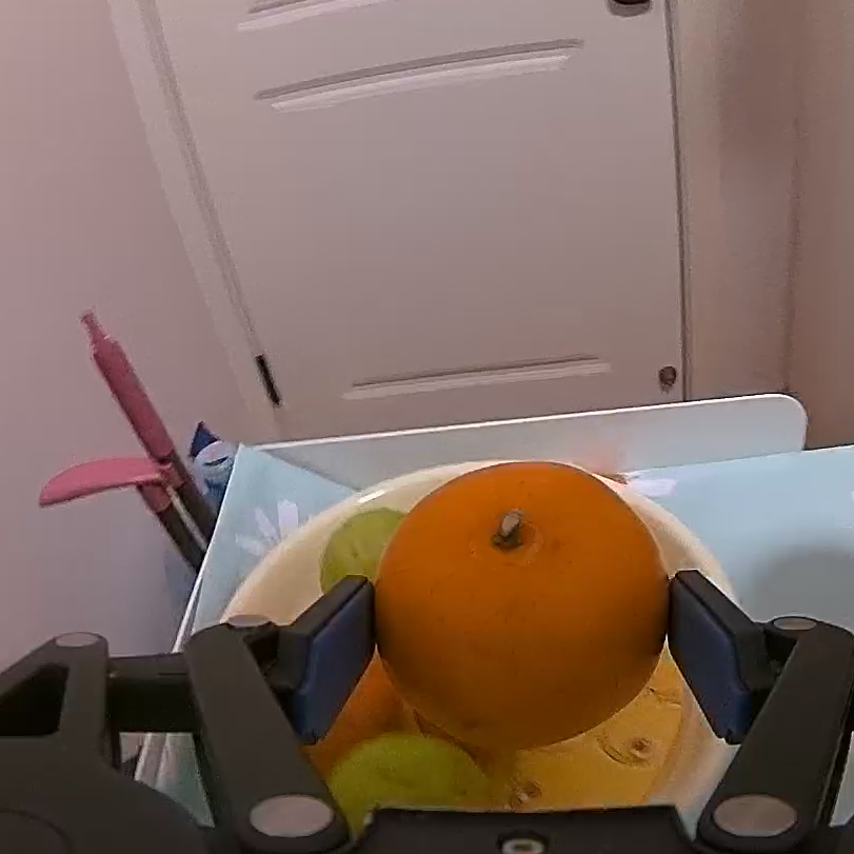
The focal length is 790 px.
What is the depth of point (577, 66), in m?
1.065
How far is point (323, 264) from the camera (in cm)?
126.2
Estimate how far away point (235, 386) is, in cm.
139.2
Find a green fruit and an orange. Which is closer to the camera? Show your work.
Green fruit: at (394, 770), depth ≈ 21.0 cm
Orange: at (522, 584), depth ≈ 13.0 cm
Comparison: 13.0 < 21.0
Closer to the camera: orange
